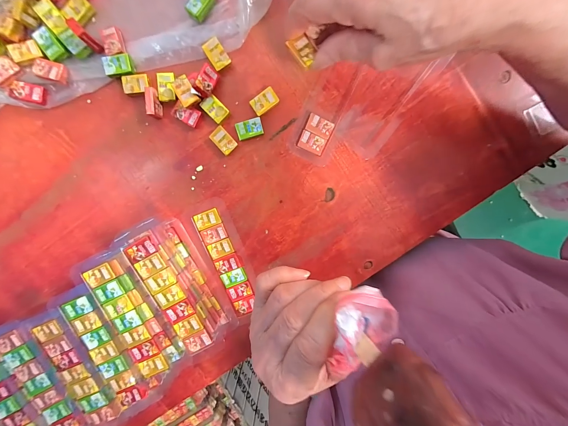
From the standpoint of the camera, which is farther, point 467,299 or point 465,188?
point 465,188

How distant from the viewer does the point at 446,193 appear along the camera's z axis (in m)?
0.254

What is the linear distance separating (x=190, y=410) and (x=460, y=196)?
678 millimetres

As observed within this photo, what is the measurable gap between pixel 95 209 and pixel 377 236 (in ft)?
1.004

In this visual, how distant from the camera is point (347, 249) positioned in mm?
264

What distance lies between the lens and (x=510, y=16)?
0.429 feet

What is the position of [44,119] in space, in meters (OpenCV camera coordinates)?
(-0.249, -0.097, 0.251)

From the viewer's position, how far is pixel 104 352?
239 millimetres

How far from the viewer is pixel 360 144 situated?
0.249 metres

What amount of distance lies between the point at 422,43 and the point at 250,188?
17.9cm

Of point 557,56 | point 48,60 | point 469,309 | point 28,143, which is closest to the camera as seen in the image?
point 557,56

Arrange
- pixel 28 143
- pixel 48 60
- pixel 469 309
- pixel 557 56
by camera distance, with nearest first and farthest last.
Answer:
1. pixel 557 56
2. pixel 469 309
3. pixel 48 60
4. pixel 28 143

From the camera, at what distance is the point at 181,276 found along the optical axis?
23.9cm

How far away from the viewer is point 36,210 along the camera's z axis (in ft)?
0.880

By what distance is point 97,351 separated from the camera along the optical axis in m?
0.238

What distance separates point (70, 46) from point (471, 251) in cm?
44.1

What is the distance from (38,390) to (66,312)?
0.095m

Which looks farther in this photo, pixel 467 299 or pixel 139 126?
pixel 139 126

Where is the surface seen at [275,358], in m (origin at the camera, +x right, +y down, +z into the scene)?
(-0.005, 0.094, 0.158)

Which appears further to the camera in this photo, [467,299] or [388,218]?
[388,218]

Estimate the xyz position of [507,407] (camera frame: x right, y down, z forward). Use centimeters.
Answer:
(14.2, 12.4, 15.4)

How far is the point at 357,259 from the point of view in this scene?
266 millimetres

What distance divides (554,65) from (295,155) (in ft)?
0.610
